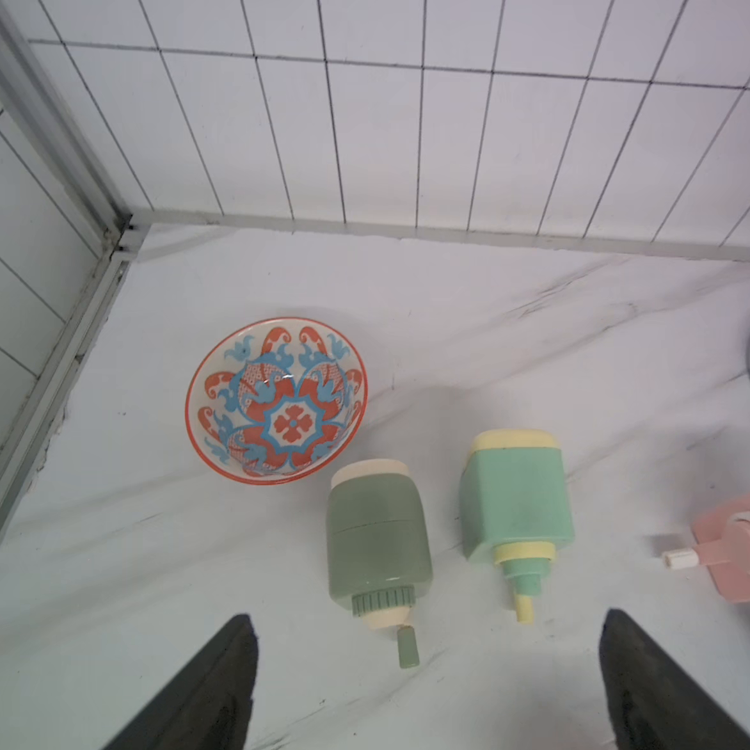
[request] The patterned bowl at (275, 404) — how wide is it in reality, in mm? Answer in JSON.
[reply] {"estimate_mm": 119}
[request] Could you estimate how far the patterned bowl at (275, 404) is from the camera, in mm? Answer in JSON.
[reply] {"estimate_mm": 334}
